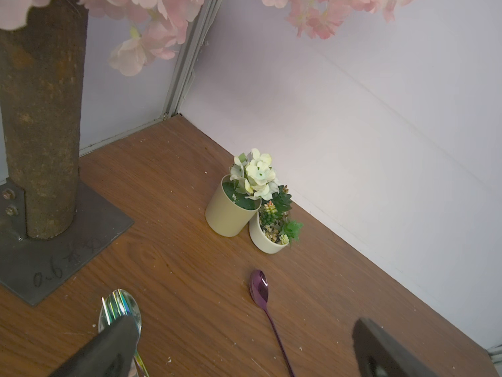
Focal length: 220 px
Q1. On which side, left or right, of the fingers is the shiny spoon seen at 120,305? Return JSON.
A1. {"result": "left"}

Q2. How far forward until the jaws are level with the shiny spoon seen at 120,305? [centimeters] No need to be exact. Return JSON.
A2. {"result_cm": 11}

